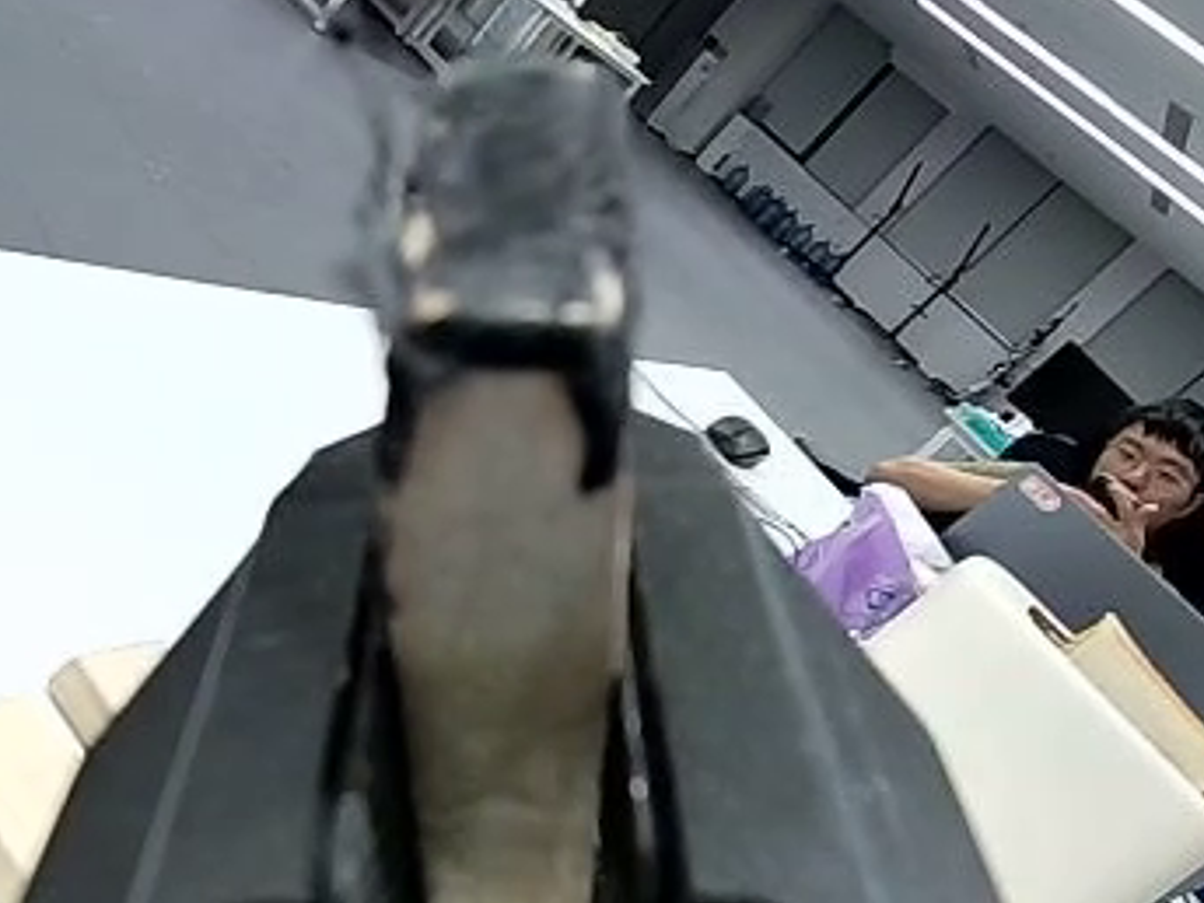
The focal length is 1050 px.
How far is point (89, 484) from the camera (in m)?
0.451
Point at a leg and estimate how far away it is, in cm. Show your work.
Pixel: (512, 691)
Edge pixels: (388, 601), (629, 595)
Size in pixels = √((629 − 388)² + (601 − 595)²) = 241 px
Real size ≈ 1.4 cm
Distance = focal length × real size / size in pixels = 1050 × 1.4 / 241 = 6.1 cm
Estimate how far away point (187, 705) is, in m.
0.061
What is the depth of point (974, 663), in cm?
67.7
